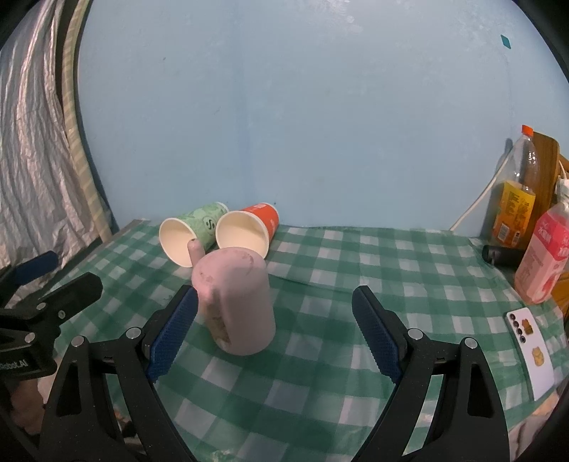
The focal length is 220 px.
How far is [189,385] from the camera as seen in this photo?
6.50 inches

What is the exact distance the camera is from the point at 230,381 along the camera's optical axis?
17.4cm

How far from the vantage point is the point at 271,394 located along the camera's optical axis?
161mm

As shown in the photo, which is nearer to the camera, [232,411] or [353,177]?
[232,411]

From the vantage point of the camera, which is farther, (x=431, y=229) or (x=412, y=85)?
(x=431, y=229)

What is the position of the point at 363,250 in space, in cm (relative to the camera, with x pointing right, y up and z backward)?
(14.7, -3.2, -34.8)

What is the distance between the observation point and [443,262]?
0.951ft

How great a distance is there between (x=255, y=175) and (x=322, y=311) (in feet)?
0.89

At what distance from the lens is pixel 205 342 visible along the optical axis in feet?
0.70

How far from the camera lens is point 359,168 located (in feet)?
1.16

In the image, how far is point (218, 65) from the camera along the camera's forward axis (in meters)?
0.31

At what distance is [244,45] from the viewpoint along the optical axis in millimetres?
281

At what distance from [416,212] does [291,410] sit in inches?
15.24

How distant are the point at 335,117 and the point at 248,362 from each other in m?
0.37

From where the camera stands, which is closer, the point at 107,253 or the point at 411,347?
the point at 411,347

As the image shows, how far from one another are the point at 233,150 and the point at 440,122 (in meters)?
0.39

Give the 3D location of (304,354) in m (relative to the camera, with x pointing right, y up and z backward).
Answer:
(0.029, -0.126, -0.199)

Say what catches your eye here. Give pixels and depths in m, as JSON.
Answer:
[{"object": "cup", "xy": [237, 302], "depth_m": 0.165}]
